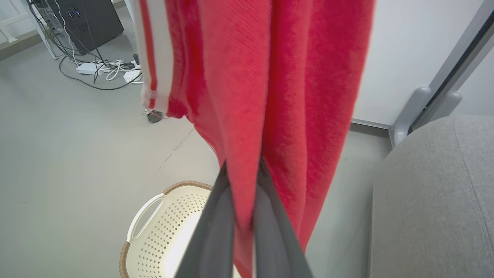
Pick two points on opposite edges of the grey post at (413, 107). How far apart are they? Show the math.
Actual size ≈ 19.9 cm
Edge pixels: (390, 142), (427, 86)
Apparent size = √((427 − 390)² + (142 − 86)²) = 67 px
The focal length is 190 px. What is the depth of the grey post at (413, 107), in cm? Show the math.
Distance = focal length × actual size / apparent size = 190 × 19.9 / 67 = 56.4 cm
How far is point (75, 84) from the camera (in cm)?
113.7
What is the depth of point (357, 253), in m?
0.463
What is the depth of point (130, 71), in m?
1.174
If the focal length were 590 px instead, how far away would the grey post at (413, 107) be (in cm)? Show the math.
Distance = focal length × actual size / apparent size = 590 × 19.9 / 67 = 175.2 cm
